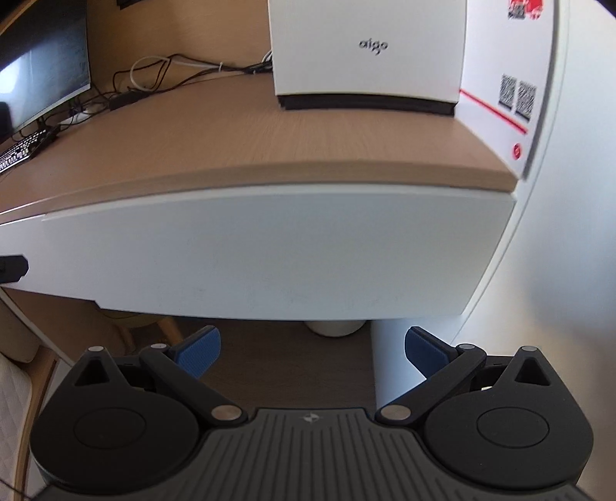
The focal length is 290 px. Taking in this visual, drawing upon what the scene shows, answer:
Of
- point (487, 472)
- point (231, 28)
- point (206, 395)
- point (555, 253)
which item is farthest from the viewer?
point (231, 28)

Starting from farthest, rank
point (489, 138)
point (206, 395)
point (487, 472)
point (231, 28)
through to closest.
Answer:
point (231, 28), point (489, 138), point (206, 395), point (487, 472)

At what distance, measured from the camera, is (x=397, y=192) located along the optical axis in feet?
0.647

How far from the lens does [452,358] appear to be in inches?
3.36

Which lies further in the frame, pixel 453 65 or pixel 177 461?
pixel 453 65

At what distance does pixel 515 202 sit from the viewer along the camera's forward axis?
18.7cm

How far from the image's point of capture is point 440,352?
9.2 centimetres

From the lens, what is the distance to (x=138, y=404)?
0.053 meters

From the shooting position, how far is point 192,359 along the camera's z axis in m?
0.095

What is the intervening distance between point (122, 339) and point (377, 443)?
1.167 metres

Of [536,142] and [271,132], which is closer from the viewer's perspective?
[536,142]

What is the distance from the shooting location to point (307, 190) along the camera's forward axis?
8.00 inches

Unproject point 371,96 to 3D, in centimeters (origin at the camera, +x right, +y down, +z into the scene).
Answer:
(6.6, -18.0, 28.1)

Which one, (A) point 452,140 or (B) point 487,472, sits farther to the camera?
(A) point 452,140

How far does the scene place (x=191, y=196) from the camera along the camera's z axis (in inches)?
8.15

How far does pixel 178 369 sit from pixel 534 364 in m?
0.112

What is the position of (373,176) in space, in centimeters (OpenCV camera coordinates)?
(4.4, -5.9, 19.8)

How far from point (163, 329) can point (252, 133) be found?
71.7 cm

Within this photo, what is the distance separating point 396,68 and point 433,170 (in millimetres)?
148

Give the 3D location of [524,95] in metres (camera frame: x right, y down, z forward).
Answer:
(0.159, -0.121, 0.144)

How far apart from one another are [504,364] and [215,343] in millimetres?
111

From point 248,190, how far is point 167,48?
0.667 m

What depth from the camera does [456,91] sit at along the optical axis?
10.01 inches
